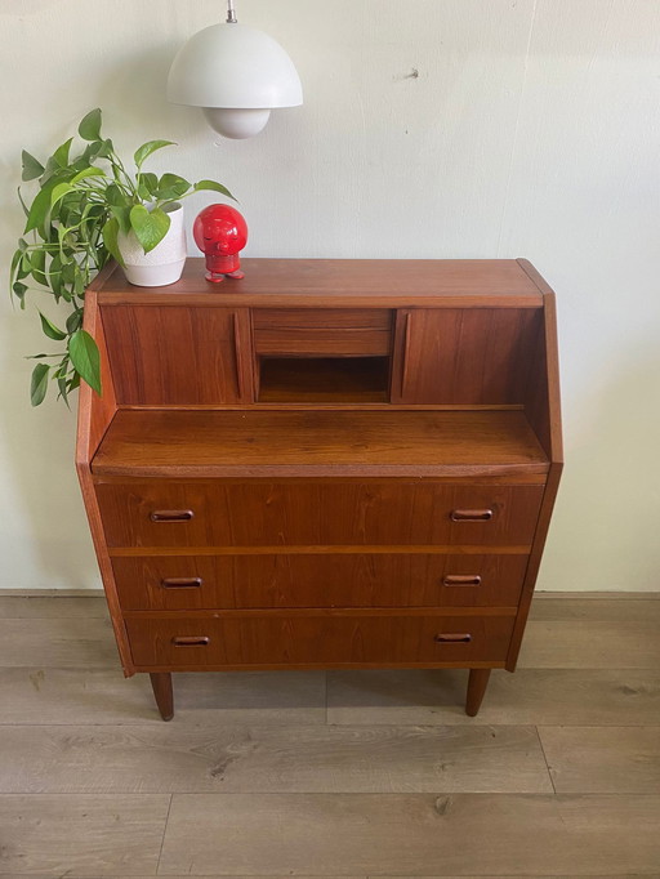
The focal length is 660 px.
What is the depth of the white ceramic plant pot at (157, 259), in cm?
127.2
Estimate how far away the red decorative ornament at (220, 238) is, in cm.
130.2
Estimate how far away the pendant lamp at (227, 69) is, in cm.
117.0
